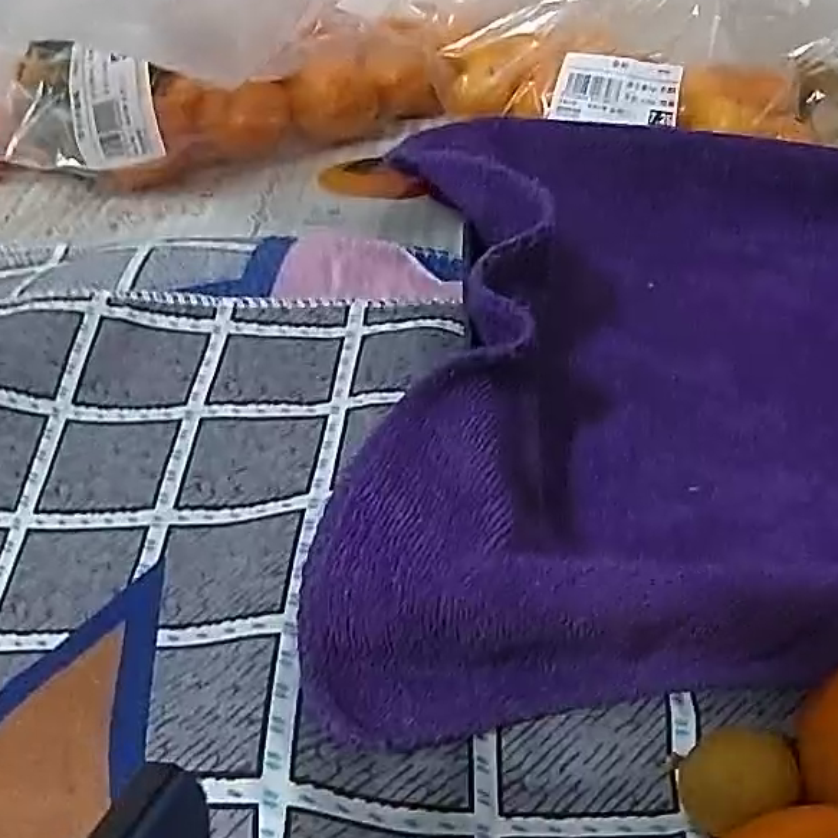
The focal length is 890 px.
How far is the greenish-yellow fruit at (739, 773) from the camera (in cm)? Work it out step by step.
Actual size ~ 2.4 cm
Edge pixels: (680, 801), (792, 749)
Size in the image = sqrt((792 - 680)**2 + (801 - 749)**2) = 123 px
Distance = focal length * actual size / size in the image = 890 * 2.4 / 123 = 17.4 cm
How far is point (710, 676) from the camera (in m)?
0.18
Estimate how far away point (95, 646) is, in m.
0.18
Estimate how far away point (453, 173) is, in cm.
24.9
